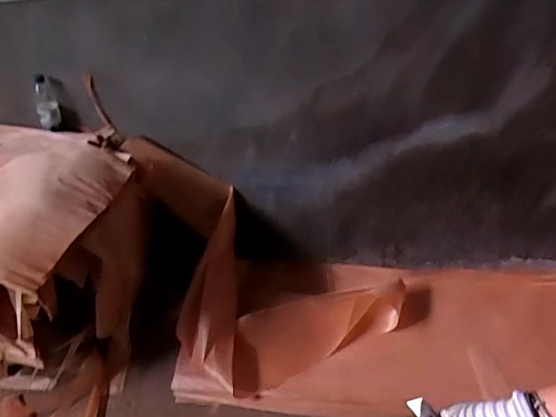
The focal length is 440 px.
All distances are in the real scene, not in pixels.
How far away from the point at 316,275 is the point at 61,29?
1.133m

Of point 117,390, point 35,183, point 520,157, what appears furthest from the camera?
point 117,390

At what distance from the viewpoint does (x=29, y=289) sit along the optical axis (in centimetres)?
100.1

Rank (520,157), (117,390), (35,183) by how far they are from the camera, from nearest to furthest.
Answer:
1. (35,183)
2. (520,157)
3. (117,390)

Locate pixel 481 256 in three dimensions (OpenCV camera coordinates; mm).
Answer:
(720, 169, 1572)

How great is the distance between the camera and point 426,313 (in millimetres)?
1508

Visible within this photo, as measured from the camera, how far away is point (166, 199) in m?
1.461

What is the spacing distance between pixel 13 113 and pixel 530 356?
194.1 cm

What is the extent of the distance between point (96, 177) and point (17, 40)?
1.637 feet

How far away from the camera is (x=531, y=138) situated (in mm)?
1254

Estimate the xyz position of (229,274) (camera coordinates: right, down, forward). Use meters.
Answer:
(-0.173, 0.233, 1.575)

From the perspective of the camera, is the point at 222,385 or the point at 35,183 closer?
the point at 35,183

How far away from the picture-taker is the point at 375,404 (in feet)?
4.340

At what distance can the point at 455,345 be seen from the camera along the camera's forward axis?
1429mm

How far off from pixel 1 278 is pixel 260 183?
0.796 m

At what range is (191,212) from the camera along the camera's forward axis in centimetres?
151.5

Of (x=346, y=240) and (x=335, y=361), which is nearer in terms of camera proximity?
(x=335, y=361)

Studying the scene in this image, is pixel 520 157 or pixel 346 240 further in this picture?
pixel 346 240

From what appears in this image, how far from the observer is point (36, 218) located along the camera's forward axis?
3.493ft

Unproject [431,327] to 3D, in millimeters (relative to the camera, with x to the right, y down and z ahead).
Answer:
(507, 395, 1471)

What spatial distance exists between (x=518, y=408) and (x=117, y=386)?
4.379ft

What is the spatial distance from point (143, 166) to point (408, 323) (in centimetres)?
99.9

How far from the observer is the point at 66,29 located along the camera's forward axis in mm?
1244
